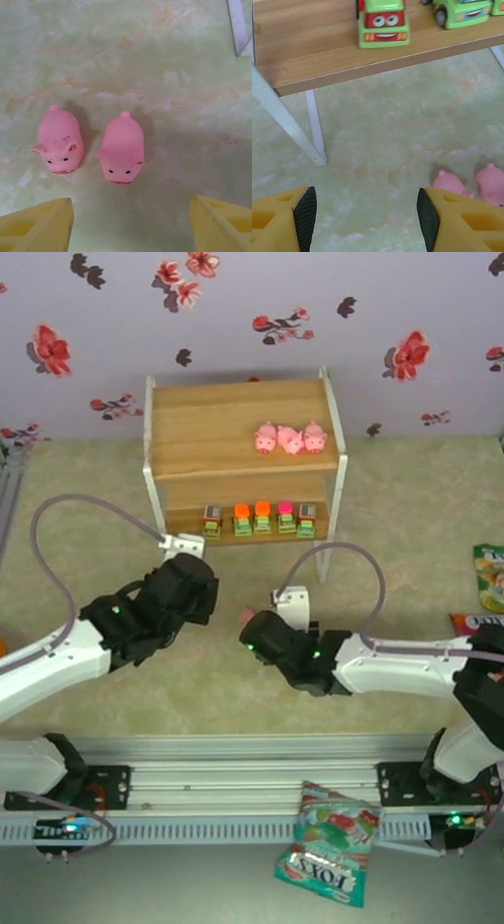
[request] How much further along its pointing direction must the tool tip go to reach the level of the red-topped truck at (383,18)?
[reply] Roughly 63 mm
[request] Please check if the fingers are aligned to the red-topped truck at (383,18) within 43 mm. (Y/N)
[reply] N
